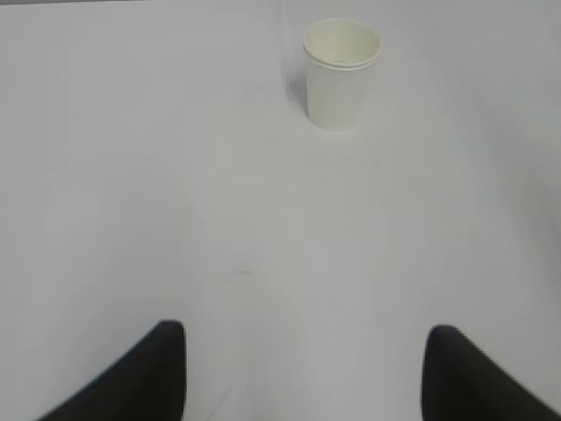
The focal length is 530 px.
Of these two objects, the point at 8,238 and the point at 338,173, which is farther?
the point at 338,173

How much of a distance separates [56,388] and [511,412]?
13.29 inches

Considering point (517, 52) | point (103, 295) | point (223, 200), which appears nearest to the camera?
point (103, 295)

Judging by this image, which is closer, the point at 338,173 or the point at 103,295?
the point at 103,295

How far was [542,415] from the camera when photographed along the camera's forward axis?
82 mm

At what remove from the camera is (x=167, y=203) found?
455mm

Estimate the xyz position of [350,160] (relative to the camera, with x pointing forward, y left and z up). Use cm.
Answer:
(49.1, -6.5, 4.7)

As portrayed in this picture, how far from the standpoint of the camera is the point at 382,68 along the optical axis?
1.918ft

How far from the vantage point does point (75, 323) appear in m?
0.383

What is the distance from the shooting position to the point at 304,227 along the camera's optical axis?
44.1 centimetres

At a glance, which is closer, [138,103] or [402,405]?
[402,405]

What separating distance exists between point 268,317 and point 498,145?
0.943 feet

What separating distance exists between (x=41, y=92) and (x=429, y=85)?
0.403m

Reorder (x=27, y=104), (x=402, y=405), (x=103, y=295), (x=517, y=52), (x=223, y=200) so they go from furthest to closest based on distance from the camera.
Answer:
(x=517, y=52)
(x=27, y=104)
(x=223, y=200)
(x=103, y=295)
(x=402, y=405)

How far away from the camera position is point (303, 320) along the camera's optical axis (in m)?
0.386

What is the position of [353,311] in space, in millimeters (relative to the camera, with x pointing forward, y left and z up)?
(390, -54, -75)

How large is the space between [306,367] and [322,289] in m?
0.063

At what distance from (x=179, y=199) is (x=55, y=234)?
101mm

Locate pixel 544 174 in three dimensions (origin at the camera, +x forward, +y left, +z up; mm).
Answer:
(482, -244, 33)

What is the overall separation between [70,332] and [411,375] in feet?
0.784

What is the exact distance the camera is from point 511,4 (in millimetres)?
673

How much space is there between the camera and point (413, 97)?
55.2 centimetres

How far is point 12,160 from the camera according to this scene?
485 millimetres
